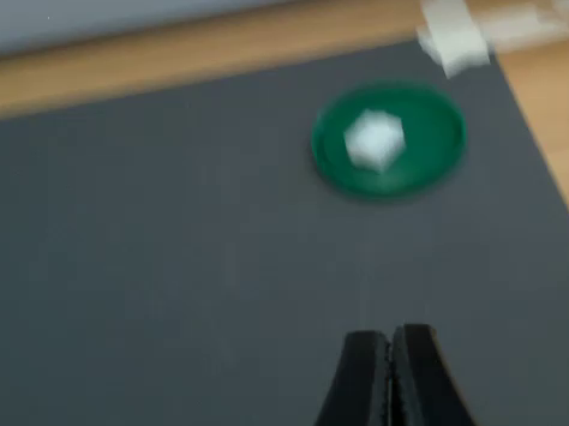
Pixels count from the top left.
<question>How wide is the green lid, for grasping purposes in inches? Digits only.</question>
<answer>3.6</answer>
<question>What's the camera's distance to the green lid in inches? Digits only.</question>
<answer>17.5</answer>
